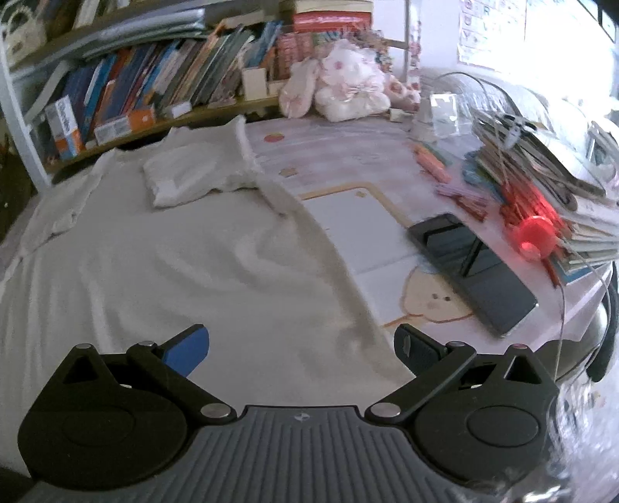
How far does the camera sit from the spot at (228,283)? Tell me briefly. Depth: 256 mm.
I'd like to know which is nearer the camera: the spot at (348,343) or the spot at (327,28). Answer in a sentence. That would be the spot at (348,343).
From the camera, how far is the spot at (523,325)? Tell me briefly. Depth: 205 mm.
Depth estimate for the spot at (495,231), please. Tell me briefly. Around 291 mm.
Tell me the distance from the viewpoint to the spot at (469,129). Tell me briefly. Around 489 mm.
